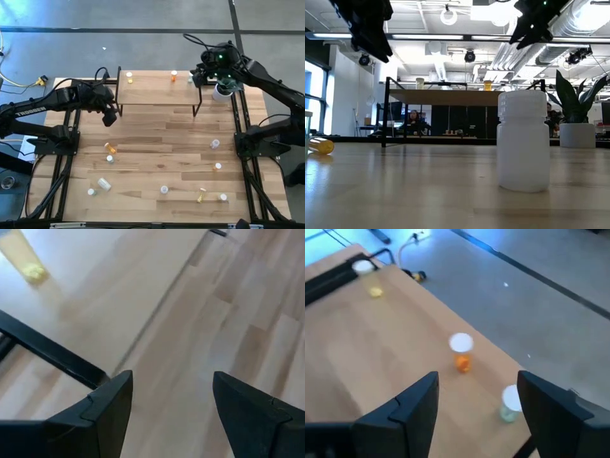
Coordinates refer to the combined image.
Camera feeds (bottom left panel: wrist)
Question: Is the point at <162, 390> further back in the scene than the yellow bottle at <20, 255>? Answer yes or no.
Answer: yes

Question: what depth is the point at <142, 330> at
Answer: Close to 19.1 centimetres.

Question: Need depth of the point at <249, 269> from the camera.
Answer: Estimated at 40.4 centimetres.

Question: Depth to the point at <242, 305>, please.
Answer: Roughly 37.3 centimetres from the viewpoint.

Question: how far is it the point at <176, 392> to the yellow bottle at <20, 255>
Answer: roughly 25.4 centimetres

